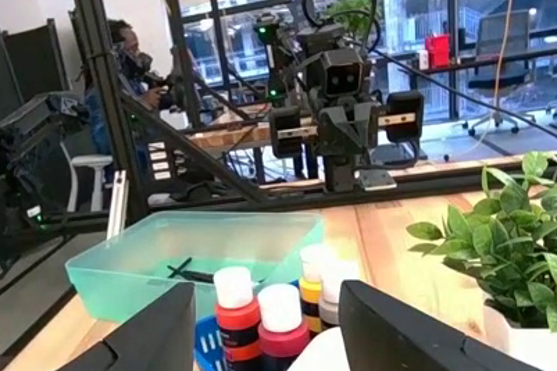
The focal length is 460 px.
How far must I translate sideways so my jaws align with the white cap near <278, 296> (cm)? 1.8 to the right
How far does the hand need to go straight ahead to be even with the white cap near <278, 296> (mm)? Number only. 166
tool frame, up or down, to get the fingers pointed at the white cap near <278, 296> down
